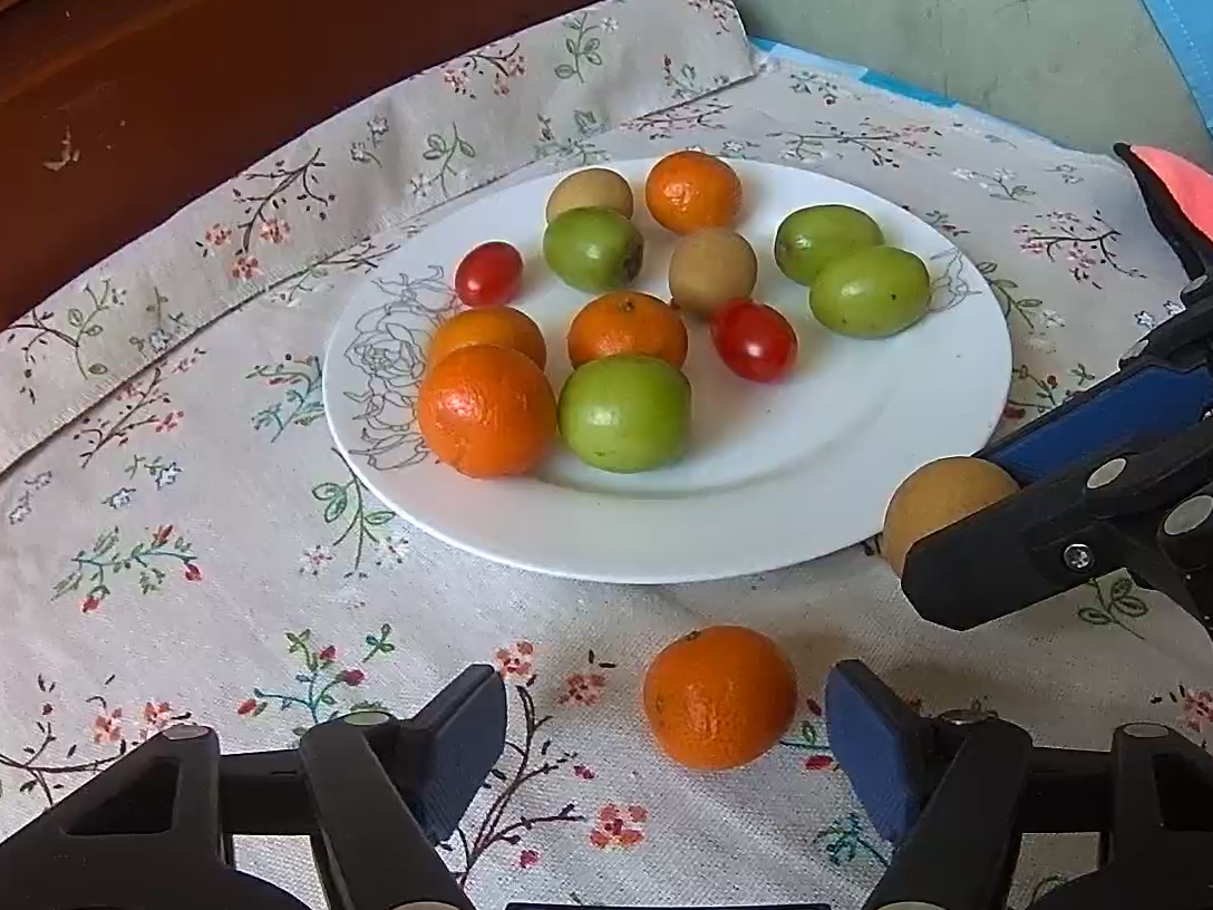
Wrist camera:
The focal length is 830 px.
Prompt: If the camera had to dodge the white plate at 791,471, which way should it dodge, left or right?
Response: left

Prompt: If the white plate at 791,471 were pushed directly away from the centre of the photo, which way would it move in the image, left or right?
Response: right

